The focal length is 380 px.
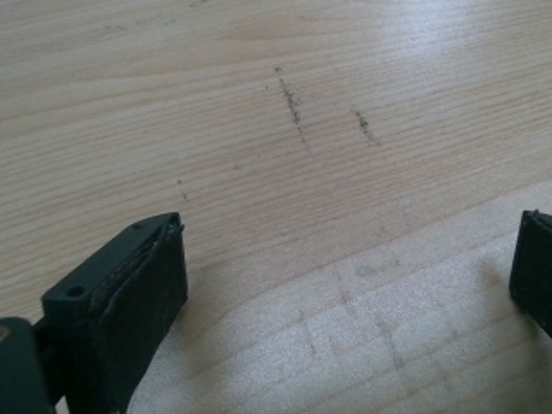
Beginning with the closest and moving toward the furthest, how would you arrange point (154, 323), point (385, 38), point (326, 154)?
1. point (154, 323)
2. point (326, 154)
3. point (385, 38)

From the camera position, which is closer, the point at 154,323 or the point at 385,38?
the point at 154,323

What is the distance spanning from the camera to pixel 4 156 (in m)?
0.142

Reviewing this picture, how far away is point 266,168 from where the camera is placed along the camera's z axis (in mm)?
124

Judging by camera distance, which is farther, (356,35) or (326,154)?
(356,35)

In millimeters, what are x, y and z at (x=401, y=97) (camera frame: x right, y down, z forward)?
(45, -39, 131)

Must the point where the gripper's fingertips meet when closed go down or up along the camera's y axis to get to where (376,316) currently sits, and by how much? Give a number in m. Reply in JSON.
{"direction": "down", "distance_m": 0.021}

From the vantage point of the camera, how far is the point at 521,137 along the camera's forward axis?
0.117 meters

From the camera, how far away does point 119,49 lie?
0.537ft

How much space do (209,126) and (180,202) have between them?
31 millimetres

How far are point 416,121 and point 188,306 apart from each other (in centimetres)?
9.4

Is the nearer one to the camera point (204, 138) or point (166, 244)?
point (166, 244)

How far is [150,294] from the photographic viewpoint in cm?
7.7

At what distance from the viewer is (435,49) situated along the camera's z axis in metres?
0.141

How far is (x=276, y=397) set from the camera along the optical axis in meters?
0.092

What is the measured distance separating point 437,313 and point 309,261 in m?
0.037

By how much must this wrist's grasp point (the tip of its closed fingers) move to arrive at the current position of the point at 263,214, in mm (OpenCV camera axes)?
(-23, -5, 4)

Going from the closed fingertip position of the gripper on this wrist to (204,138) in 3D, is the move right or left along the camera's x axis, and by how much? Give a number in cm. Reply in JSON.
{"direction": "left", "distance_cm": 4.4}

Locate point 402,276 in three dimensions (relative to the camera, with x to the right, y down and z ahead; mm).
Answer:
(35, 19, 101)

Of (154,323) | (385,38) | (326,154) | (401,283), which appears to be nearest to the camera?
(154,323)

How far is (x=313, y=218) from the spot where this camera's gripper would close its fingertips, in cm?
0.9

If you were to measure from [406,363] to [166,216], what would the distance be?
0.068m

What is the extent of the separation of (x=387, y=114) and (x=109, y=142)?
0.326 feet

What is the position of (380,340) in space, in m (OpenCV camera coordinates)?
(0.027, 0.034, 0.094)

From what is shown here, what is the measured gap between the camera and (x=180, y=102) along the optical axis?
14.4 centimetres

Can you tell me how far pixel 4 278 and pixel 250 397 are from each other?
0.273ft

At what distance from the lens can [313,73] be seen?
5.62 inches
